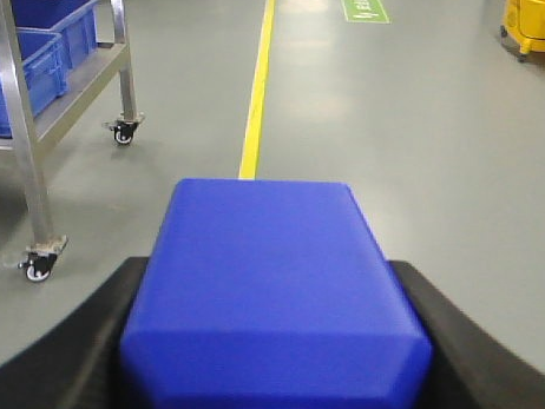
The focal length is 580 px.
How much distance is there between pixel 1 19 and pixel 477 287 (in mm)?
1315

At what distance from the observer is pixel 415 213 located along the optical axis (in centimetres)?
185.4

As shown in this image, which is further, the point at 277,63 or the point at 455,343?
the point at 277,63

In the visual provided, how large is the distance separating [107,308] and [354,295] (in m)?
0.041

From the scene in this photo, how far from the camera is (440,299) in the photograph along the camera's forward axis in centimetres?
11.1

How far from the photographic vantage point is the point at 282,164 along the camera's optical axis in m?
2.068

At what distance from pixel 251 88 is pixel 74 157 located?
0.879 metres

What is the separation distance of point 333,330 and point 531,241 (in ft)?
6.036

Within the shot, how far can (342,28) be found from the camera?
332.4cm

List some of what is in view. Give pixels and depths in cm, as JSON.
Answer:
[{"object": "yellow mop bucket", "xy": [542, 4], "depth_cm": 279.7}, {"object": "small blue plastic box", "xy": [266, 305], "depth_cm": 9.8}]

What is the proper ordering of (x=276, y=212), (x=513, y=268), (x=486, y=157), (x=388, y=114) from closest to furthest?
1. (x=276, y=212)
2. (x=513, y=268)
3. (x=486, y=157)
4. (x=388, y=114)

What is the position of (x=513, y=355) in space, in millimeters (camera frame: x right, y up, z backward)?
(38, -24, -96)

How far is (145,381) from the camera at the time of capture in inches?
3.38

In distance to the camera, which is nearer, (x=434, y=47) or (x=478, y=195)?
(x=478, y=195)

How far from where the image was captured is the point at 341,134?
2.265 metres

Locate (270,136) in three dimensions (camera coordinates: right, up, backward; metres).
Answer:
(-0.006, 0.263, -2.234)

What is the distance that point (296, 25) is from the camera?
3350 mm

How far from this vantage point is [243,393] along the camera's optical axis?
0.281ft
